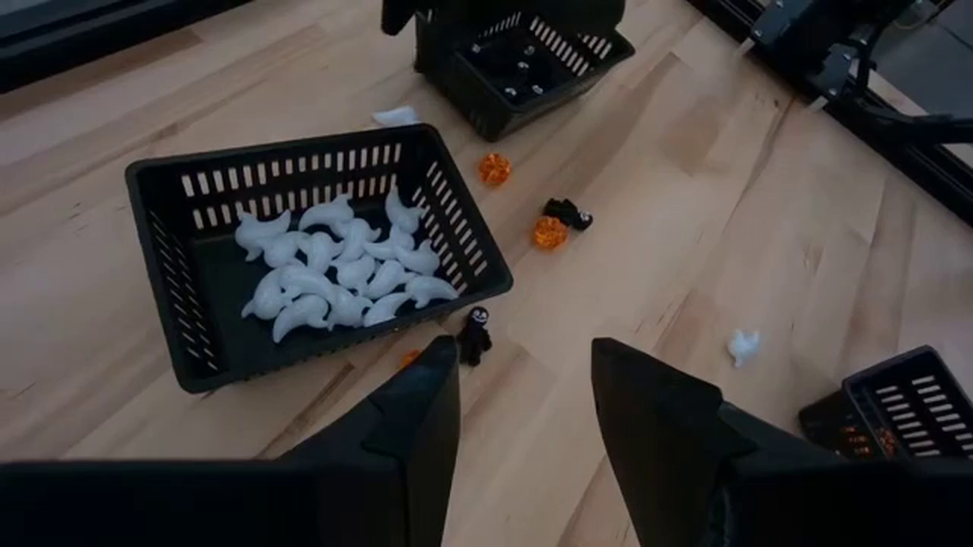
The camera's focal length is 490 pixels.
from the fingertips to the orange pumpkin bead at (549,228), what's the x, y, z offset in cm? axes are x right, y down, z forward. [3.2, -5.4, 23.9]
